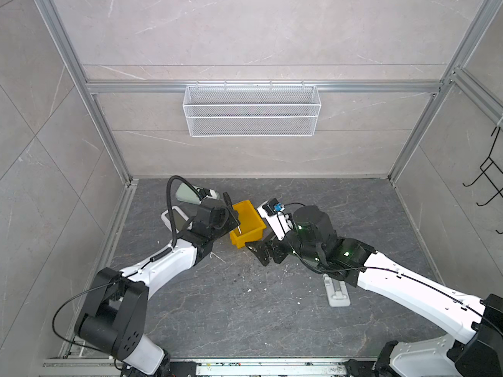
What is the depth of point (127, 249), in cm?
100.8
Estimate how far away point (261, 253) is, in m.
0.641
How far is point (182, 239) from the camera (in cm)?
64.5
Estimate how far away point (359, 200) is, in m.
1.162
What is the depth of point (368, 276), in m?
0.504
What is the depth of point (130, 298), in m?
0.444
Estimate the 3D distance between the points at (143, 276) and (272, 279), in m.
0.532
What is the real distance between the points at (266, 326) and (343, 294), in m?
0.263
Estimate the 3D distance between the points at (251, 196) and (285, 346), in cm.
57.6
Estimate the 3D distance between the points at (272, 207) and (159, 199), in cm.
68.3
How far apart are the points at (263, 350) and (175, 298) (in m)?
0.312
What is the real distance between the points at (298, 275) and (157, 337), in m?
0.476
